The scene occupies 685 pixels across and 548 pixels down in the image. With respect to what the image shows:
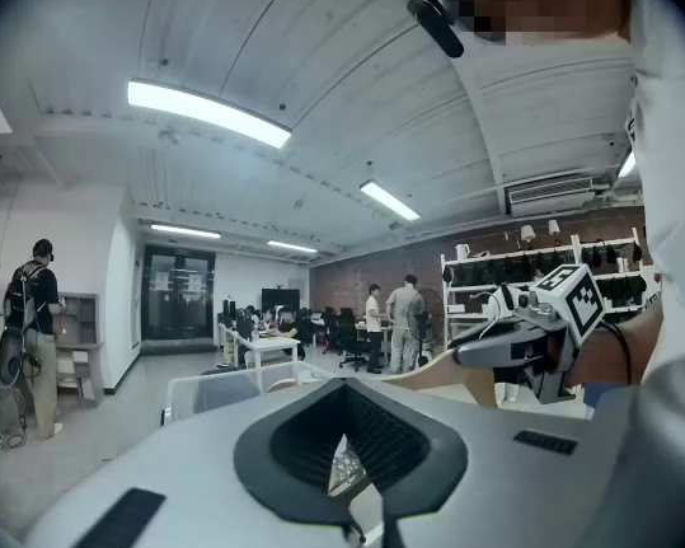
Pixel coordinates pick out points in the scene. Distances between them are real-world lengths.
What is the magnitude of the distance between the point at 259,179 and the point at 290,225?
1649 mm

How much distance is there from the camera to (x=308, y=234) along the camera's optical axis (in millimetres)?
4564

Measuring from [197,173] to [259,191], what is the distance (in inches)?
36.01

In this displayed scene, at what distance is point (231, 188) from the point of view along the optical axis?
8.089ft

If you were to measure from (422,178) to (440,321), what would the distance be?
2.539 m

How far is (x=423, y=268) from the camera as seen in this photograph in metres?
3.796

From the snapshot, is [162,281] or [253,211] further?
[162,281]

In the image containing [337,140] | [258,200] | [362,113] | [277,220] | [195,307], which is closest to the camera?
[362,113]

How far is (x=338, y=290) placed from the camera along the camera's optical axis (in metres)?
5.344

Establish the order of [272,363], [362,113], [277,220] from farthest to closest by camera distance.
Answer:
1. [277,220]
2. [272,363]
3. [362,113]

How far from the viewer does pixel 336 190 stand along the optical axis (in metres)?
2.758

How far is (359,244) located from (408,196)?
234.9cm

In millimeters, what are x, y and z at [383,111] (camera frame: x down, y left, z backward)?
(-1482, -371, -1430)

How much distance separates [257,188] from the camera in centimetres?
254.8

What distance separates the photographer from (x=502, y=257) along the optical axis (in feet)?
7.667

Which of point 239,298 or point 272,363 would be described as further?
point 239,298

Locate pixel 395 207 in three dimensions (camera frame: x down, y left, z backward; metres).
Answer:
(-0.920, -0.738, -2.537)

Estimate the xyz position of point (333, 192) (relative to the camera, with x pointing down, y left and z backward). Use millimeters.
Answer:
(-1217, 130, -2739)

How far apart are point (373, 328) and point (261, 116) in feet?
10.984

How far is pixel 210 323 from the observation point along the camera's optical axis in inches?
175.89

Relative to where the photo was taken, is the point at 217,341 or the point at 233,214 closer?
the point at 233,214

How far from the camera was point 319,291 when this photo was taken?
5839 mm

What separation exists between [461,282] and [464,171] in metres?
1.674
